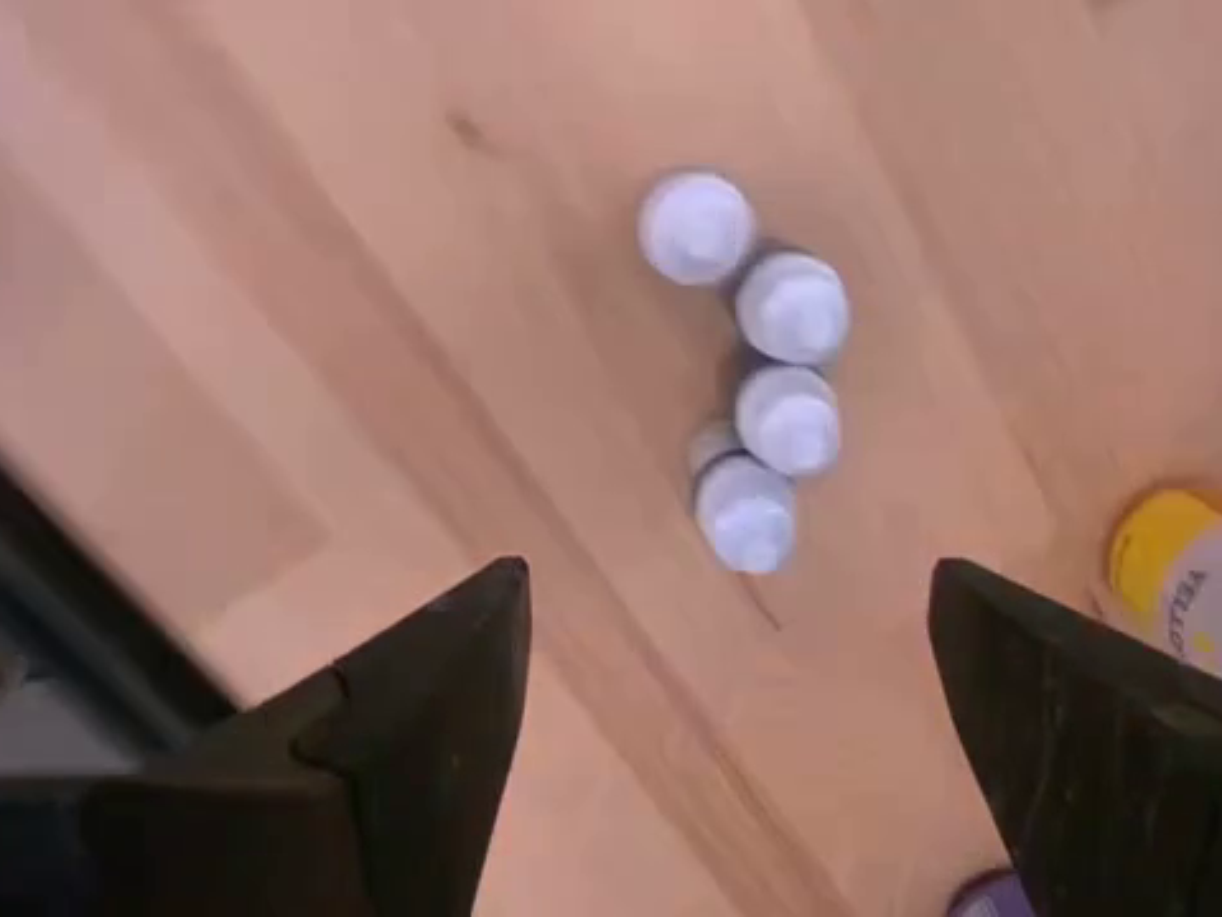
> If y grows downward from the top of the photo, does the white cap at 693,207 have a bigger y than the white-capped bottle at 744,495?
no
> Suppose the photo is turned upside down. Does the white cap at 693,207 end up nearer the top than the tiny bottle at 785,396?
no
